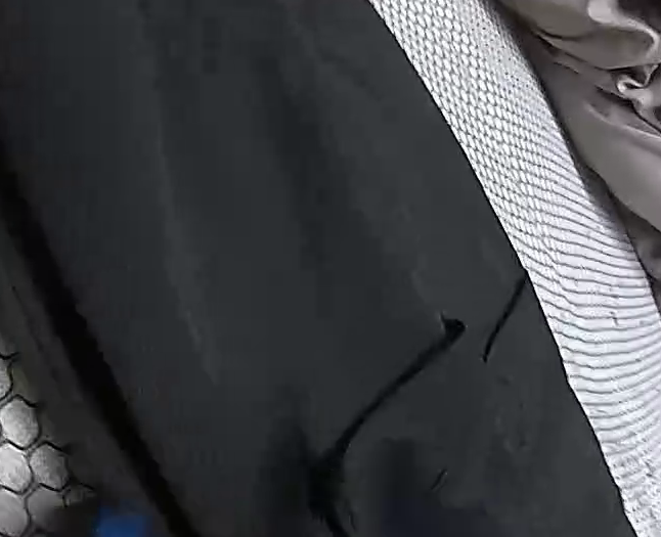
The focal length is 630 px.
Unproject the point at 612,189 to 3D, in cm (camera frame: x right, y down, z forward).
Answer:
(29.0, -8.3, 60.4)

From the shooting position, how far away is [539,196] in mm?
474

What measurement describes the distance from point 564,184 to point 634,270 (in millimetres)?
201

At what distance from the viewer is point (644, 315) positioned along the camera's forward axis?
63.7cm

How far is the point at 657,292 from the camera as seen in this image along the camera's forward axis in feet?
2.298

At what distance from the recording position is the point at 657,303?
70.5cm

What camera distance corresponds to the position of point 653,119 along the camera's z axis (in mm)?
551

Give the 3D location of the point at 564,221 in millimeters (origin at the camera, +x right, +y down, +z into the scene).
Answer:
(194, -40, 502)

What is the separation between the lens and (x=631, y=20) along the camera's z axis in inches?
19.39

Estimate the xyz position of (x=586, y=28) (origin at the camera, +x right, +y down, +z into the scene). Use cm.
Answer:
(23.7, -22.0, 51.7)

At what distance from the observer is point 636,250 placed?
68.7cm

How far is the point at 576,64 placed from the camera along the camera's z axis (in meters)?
0.557

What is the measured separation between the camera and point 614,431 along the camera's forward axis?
458 millimetres
